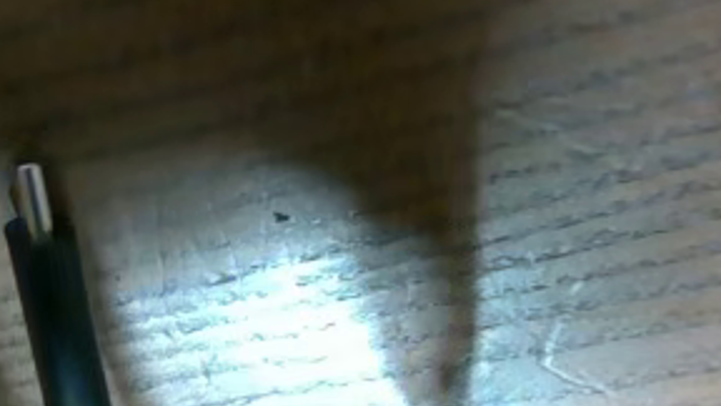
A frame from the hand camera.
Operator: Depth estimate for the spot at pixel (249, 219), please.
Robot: The range from the camera to the spot at pixel (249, 219) is 85 millimeters.
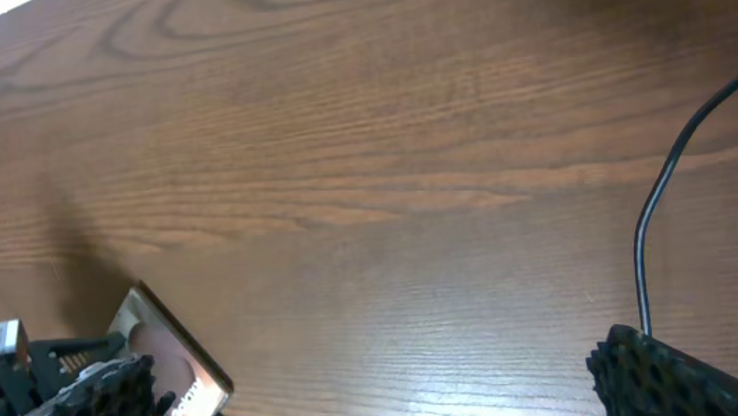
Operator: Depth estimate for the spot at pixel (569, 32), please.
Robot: The range from the camera to the spot at pixel (569, 32) is 352 millimeters.
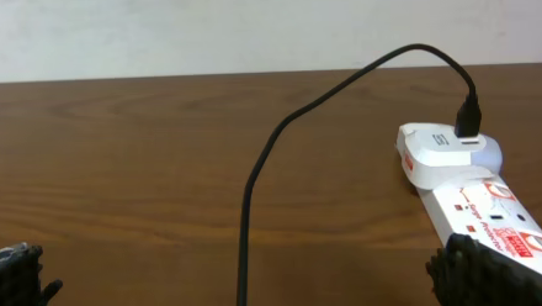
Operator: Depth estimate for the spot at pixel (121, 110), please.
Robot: The range from the camera to the spot at pixel (121, 110) is 530 millimeters.
